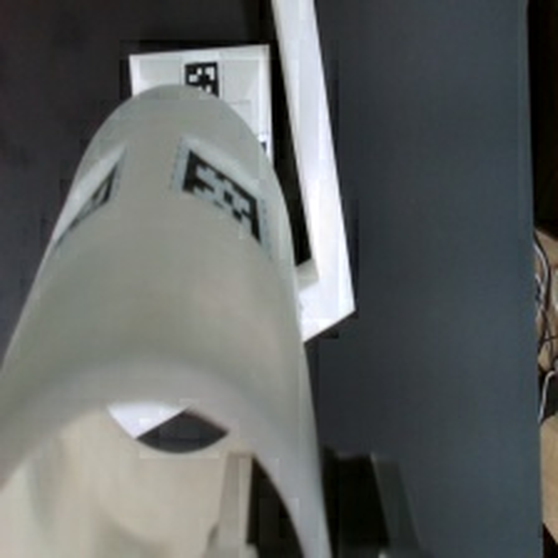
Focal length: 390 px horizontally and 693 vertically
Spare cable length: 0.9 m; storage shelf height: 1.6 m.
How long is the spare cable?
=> The spare cable is 0.9 m long.
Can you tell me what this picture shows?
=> A large pale curved object with black and white square tags fills the lower left, with white pieces behind it on a dark surface.
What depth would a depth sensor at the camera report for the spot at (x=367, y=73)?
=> 26.8 cm.
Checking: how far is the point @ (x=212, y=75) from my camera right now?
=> 24.3 cm.
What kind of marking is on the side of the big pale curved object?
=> Black and white square code patterns
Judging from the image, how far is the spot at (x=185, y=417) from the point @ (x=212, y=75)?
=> 14.1 cm.
